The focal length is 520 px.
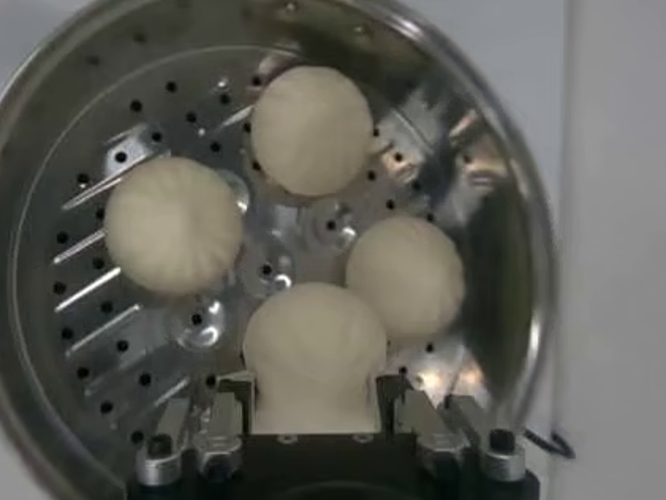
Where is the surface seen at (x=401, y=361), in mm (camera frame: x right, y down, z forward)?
(43, 71, 335)

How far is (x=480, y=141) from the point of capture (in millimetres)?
319

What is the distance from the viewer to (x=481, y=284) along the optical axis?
13.00 inches

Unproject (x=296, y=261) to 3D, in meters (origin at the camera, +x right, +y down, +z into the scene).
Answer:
(-0.023, 0.007, 0.320)

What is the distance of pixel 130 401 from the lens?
27.6 centimetres

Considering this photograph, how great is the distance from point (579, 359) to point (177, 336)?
1.392 ft

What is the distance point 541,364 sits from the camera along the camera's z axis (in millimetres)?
291

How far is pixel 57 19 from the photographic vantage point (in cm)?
44.7

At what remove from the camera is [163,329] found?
0.946ft

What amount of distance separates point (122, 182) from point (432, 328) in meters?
0.192

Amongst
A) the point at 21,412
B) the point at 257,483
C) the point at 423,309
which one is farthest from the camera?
the point at 423,309

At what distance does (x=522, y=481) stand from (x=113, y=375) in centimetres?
21.6

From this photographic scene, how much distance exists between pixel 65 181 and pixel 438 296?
0.222 metres

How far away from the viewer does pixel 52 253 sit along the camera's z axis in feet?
0.902

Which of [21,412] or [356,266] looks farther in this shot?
[356,266]

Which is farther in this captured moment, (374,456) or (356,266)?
(356,266)

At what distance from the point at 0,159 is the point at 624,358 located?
0.575 metres

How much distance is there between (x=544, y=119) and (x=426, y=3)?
0.179 meters

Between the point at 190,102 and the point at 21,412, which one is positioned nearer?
the point at 21,412

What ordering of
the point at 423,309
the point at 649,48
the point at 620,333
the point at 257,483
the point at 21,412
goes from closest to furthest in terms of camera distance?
the point at 257,483 → the point at 21,412 → the point at 423,309 → the point at 620,333 → the point at 649,48

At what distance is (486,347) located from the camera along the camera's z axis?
321 mm

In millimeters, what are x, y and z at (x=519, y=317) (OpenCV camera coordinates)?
(107, 39, 310)

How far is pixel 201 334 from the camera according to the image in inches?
11.63
